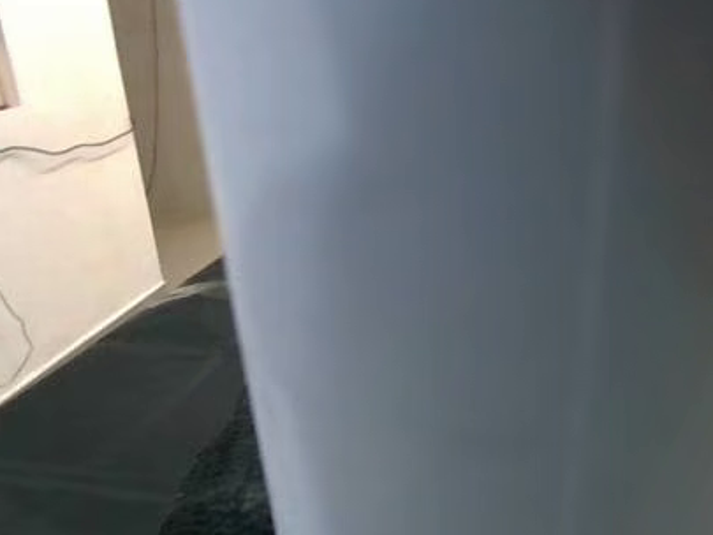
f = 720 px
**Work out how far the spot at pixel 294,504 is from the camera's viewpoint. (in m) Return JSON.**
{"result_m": 0.067}

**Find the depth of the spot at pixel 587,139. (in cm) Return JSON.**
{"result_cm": 4.7}

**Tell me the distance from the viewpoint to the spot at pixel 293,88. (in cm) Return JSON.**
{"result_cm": 5.1}

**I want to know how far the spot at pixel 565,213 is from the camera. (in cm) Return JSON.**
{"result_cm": 4.8}

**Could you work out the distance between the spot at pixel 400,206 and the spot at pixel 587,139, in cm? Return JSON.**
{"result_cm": 1.4}

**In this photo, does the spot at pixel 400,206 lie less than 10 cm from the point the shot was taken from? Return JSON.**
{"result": true}

